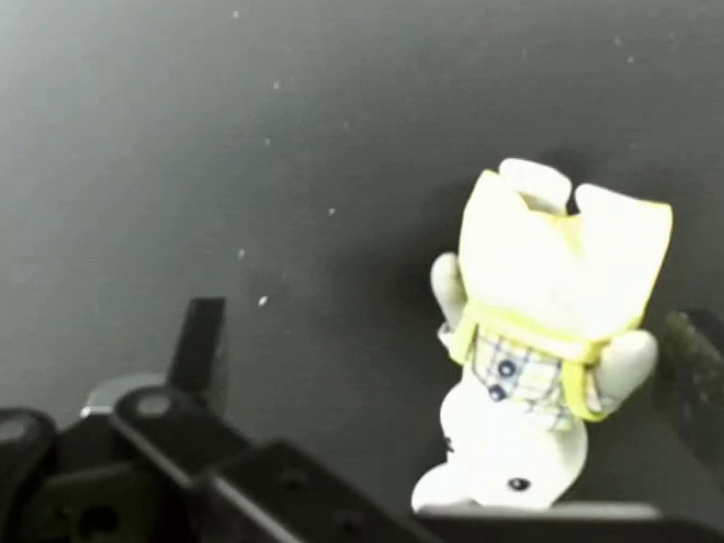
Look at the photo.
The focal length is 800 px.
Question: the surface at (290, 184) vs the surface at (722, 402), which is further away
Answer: the surface at (290, 184)

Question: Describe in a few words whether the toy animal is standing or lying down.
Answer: Lying down

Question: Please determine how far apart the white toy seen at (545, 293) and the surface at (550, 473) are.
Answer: 42 mm

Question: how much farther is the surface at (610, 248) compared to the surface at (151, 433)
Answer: 56 mm

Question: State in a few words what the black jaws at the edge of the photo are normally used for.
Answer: Grasping and holding objects

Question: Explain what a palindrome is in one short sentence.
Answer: A palindrome is a word or phrase that reads the same forwards and backwards.

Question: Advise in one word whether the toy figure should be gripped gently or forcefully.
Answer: Gently

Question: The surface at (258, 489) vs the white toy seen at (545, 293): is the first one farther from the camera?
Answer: nope

